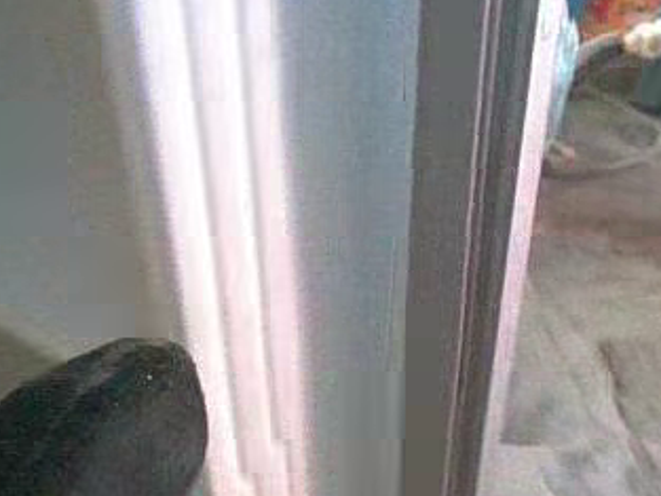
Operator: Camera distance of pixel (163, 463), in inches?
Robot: About 3.6 inches.
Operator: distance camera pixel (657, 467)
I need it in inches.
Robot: About 43.0 inches.
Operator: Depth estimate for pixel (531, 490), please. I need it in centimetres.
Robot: About 105.9 centimetres.
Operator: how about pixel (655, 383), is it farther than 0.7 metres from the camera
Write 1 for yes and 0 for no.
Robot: 1
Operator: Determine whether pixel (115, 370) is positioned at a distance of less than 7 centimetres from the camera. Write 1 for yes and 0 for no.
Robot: 0
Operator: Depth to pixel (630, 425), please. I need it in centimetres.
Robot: About 116.0 centimetres.
